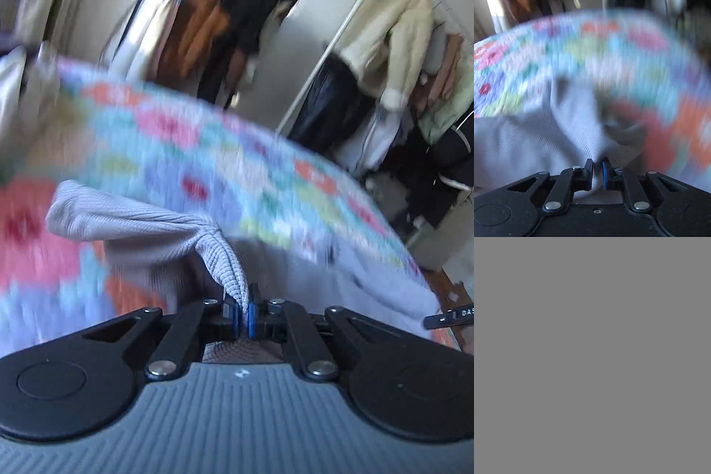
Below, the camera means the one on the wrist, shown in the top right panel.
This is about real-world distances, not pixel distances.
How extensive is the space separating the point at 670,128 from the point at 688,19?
46.52 inches

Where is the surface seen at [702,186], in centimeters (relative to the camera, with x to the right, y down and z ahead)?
(19.4, 11.5, 19.2)

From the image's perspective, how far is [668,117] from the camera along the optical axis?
0.878ft

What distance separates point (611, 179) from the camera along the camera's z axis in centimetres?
9.0

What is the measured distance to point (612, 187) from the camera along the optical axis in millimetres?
89

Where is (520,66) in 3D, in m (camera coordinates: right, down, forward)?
(-0.219, -0.161, 0.404)

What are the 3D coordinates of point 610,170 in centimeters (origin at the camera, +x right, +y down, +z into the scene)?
(1.2, 3.6, 10.1)

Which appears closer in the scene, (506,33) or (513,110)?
(513,110)

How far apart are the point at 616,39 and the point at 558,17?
40.1 centimetres

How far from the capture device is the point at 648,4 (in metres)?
0.77

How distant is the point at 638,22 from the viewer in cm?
53.6

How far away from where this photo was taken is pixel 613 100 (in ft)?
0.98

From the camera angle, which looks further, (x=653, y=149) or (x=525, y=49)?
(x=525, y=49)

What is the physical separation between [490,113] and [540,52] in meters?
0.25

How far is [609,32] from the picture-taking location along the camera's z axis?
473mm

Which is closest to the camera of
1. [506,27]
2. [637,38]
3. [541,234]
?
[541,234]

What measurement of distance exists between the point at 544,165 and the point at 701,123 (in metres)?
0.30

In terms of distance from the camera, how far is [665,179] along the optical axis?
0.07 meters

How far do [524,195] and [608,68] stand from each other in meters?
0.34

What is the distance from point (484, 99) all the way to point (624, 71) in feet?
1.27

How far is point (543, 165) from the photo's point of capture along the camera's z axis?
0.17 metres

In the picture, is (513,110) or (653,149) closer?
(653,149)

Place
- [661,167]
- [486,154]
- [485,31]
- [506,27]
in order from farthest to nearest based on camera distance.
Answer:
1. [485,31]
2. [506,27]
3. [661,167]
4. [486,154]
